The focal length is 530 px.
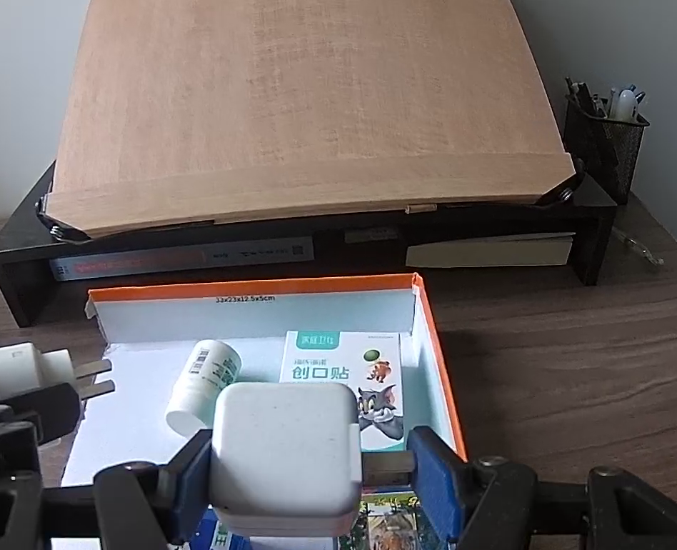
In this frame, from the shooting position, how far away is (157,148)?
14.33 inches

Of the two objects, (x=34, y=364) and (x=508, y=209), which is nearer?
(x=34, y=364)

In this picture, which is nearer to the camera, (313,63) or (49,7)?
(313,63)

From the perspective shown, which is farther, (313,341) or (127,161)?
(127,161)

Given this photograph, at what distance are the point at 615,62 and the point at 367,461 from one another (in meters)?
0.570

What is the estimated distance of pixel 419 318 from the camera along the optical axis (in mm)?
331

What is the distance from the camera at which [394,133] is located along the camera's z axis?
14.60 inches

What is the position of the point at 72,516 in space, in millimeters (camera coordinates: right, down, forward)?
(-46, 42, 78)

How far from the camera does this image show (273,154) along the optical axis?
0.363 m

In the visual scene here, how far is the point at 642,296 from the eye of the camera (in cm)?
39.5

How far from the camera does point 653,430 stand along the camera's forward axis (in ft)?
0.945

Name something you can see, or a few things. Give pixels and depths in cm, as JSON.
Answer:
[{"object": "box", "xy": [433, 356], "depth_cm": 29.2}, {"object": "cartoon cat", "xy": [380, 415], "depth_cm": 27.1}, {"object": "white bottle", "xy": [203, 383], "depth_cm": 29.1}, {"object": "pen holder", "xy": [603, 148], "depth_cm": 49.0}, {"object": "white square charger", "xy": [283, 448], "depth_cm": 12.1}]

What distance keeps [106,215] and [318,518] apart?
0.921 ft

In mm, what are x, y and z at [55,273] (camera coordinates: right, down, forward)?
(-250, -5, 426)

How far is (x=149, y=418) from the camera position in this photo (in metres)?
0.308

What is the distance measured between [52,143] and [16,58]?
0.352 ft

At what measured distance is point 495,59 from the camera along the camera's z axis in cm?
39.7

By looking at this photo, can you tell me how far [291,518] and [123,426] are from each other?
22.9 cm
